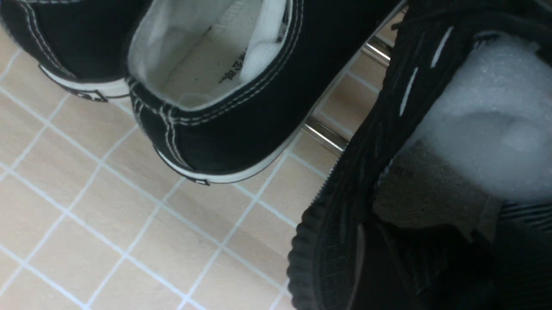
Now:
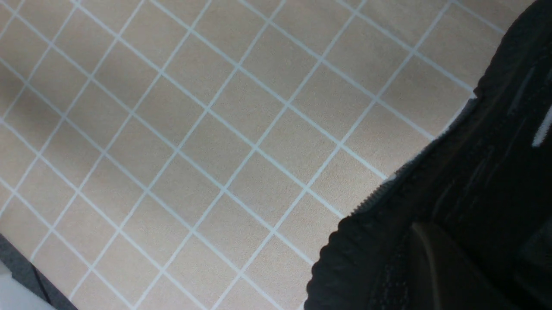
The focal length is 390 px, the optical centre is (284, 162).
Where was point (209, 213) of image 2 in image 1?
out of view
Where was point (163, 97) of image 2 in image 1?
out of view
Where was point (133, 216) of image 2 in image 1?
out of view
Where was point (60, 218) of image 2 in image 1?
out of view
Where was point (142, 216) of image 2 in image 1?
out of view
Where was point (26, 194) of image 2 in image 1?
out of view
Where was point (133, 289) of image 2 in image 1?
out of view
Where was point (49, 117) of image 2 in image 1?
out of view
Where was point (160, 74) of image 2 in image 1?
out of view
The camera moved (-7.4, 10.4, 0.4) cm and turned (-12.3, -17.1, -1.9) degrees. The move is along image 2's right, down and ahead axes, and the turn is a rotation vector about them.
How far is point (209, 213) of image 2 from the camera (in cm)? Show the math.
Match in image 1: out of view, so can't triangulate
Estimated depth ≈ 30.5 cm
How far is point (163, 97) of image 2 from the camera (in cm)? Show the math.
Match in image 1: out of view, so can't triangulate
Estimated depth ≈ 32.4 cm
